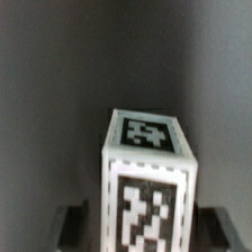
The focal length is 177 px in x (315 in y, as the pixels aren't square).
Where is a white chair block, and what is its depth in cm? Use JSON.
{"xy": [149, 169], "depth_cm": 5.9}
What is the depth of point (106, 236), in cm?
6.3
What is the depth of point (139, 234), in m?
0.063
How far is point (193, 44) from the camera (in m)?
0.081
